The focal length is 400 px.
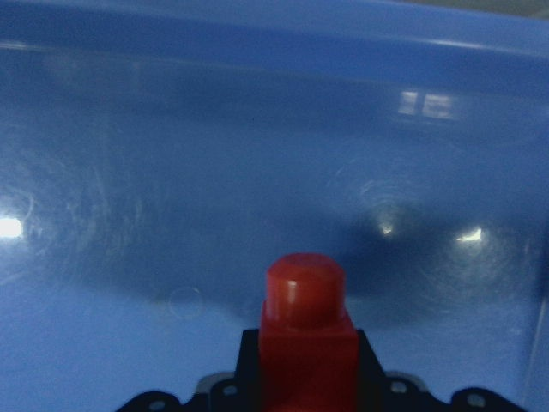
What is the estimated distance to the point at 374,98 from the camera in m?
0.179

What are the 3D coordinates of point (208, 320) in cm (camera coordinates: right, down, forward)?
(-3.3, 5.5, 19.1)

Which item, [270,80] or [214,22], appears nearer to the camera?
[214,22]

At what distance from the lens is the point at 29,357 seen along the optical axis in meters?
0.190

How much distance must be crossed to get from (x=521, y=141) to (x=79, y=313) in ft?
0.731

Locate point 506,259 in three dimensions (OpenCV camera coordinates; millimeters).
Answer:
(111, 26, 193)

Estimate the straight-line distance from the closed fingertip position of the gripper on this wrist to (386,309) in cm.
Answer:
5.4

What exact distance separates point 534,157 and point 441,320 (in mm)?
90

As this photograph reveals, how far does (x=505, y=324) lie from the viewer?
0.198m

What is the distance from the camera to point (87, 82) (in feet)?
0.563

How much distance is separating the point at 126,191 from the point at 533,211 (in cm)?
19.2

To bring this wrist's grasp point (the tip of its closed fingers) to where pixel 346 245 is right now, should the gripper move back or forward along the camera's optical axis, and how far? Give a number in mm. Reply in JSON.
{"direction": "forward", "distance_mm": 28}

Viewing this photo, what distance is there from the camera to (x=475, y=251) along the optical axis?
0.191m

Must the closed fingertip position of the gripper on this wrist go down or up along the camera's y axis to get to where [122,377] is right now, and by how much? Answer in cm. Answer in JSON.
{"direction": "down", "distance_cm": 2.5}

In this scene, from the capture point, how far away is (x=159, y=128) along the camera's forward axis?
0.579ft

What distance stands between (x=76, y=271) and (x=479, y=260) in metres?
0.191

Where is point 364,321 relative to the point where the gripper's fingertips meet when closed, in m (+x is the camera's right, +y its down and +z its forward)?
(0.030, -0.002, 0.034)

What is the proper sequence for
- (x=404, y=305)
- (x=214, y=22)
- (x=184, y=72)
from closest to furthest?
(x=214, y=22) → (x=184, y=72) → (x=404, y=305)

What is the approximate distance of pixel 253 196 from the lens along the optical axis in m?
0.183

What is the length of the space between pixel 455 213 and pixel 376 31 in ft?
0.304

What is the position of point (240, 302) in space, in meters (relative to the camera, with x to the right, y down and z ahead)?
(-0.018, 0.046, 0.190)

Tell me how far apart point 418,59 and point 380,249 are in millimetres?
85

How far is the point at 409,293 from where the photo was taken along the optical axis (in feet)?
0.634

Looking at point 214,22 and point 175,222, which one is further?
point 175,222

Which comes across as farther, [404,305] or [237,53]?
[404,305]

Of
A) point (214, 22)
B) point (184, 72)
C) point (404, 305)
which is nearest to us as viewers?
point (214, 22)

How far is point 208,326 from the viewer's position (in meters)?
0.191
